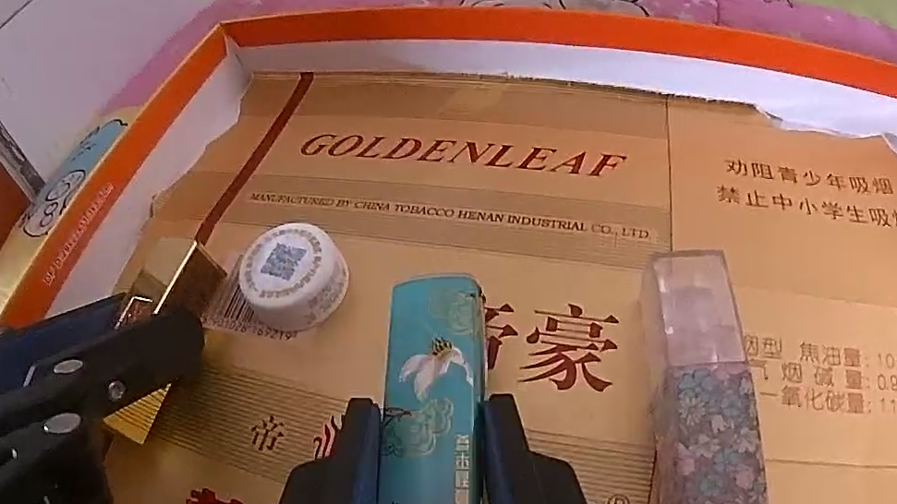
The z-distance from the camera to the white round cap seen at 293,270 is 15.0 cm.
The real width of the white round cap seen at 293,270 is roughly 2.8 cm.
